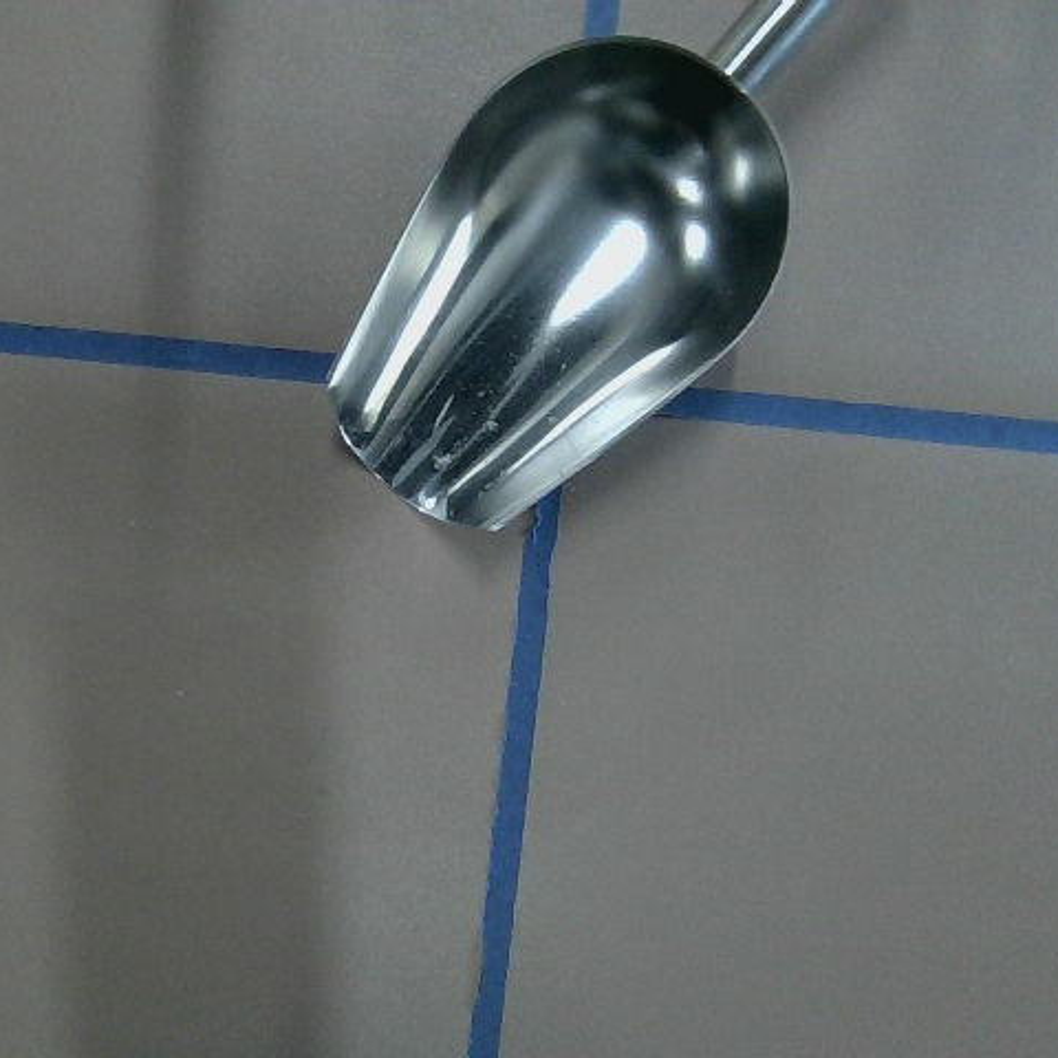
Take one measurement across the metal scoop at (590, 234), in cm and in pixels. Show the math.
Physical span ≈ 9.5 cm
Endpoints: (453, 152), (744, 326)
Span in the image = √((744 − 453)² + (326 − 152)²) = 339 px
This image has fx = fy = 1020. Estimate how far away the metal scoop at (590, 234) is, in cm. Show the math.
Depth = focal length × physical span ÷ span in the image = 1020 × 9.5 ÷ 339 = 28.6 cm
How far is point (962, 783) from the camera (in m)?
0.324
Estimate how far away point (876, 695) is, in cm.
32.4
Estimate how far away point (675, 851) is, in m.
0.330
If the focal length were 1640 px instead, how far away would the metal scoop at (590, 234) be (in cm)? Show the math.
Depth = focal length × physical span ÷ span in the image = 1640 × 9.5 ÷ 339 = 46.0 cm
